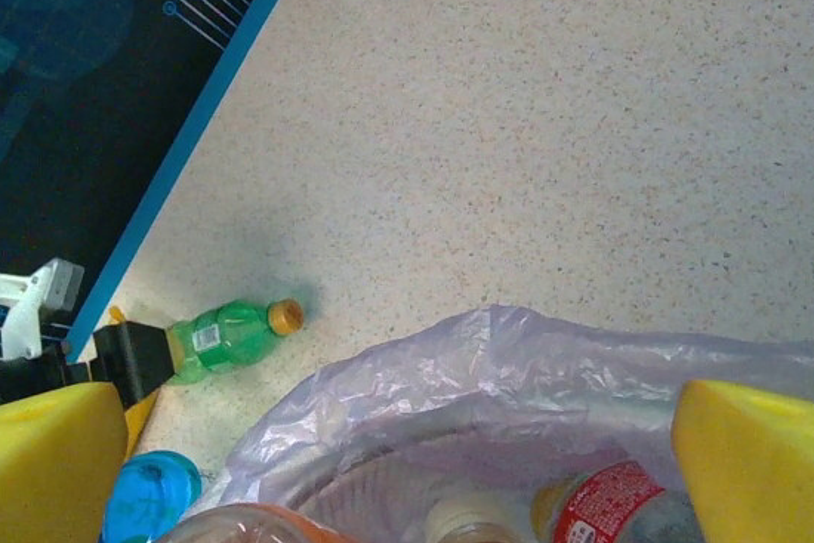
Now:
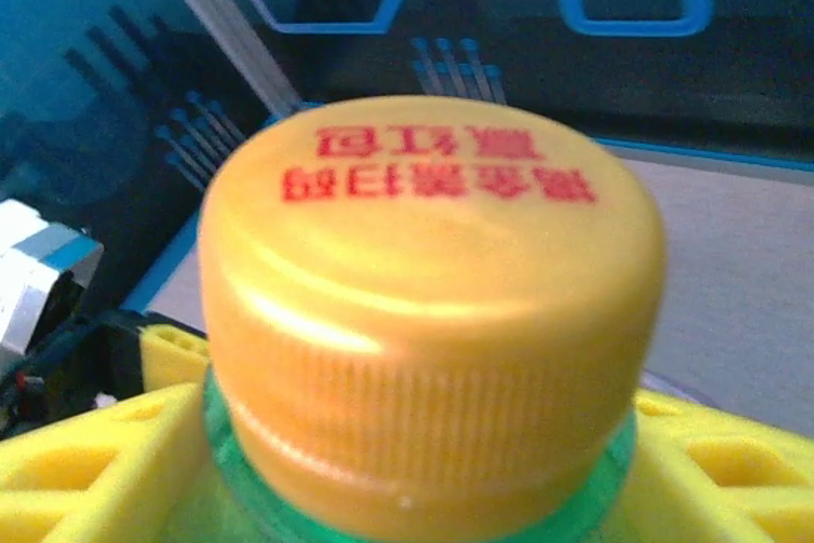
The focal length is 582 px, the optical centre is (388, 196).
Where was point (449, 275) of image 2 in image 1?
out of view
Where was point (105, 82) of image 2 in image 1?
out of view
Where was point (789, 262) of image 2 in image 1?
out of view
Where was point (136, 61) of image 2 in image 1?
out of view
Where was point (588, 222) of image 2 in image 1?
moved
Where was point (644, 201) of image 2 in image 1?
moved
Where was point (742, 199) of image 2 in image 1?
out of view
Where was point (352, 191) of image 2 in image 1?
out of view
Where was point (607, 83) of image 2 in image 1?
out of view
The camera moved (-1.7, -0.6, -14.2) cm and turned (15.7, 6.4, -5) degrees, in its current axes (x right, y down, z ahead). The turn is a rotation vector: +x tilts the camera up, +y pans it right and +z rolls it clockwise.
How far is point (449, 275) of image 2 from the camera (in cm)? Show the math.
Same point in image 1: out of view, so can't triangulate
Estimated depth ≈ 5.1 cm
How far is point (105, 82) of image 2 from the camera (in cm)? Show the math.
Same point in image 1: out of view, so can't triangulate
Estimated depth ≈ 78.6 cm
